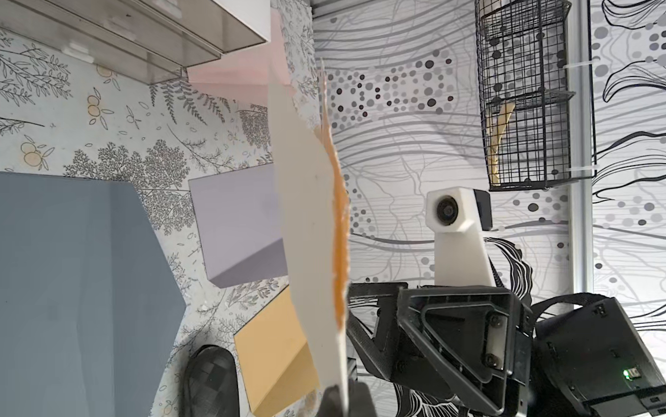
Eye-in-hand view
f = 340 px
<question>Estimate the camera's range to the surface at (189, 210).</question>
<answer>about 0.378 m</answer>
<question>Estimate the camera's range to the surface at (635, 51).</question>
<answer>about 0.514 m</answer>
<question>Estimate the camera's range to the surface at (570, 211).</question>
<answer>about 0.561 m</answer>
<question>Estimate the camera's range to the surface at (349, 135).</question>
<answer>about 0.732 m</answer>
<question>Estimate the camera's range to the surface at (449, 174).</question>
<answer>about 0.657 m</answer>
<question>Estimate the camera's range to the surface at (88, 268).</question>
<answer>about 0.284 m</answer>
